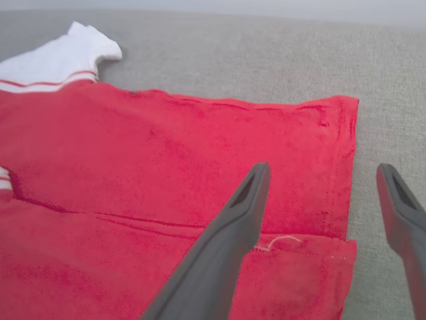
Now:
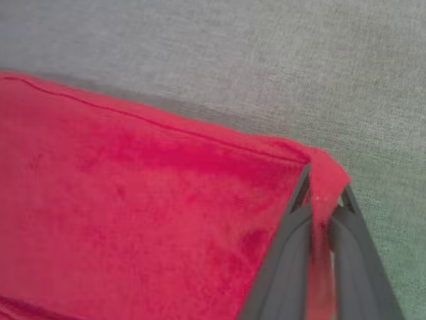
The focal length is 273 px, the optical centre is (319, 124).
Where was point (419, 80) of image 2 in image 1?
[378, 86]
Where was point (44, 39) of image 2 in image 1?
[160, 78]
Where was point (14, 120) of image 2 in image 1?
[147, 111]
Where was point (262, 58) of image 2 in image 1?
[289, 81]
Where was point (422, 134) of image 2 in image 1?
[384, 109]
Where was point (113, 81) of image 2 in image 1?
[204, 95]
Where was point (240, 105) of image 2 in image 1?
[279, 102]
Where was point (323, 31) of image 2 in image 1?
[322, 68]
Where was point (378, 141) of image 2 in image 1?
[359, 114]
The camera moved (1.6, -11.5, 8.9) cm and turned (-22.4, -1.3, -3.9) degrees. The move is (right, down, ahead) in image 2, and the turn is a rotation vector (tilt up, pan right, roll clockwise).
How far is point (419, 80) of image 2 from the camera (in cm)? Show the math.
In image 1: (378, 86)
Lens distortion: small
With the camera's turn undone = (378, 86) rotated by (22.4, 1.3, 3.9) degrees = (400, -31)
Disparity in y = -31 − 80 = -111 px
Pixels from centre = -31 − 124 = -155 px
Depth = (focal length × move down − pixels from centre × move ahead) / disparity = (273 × (-11.5) − (-155) × 8.9) / (-111) = (-3139.5 − (-1379.5)) / (-111) = -1760 / (-111) = 15.9 cm
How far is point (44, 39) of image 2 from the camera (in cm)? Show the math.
In image 1: (160, 78)
Lens distortion: too large to triangulate
Depth ≈ 16.4 cm
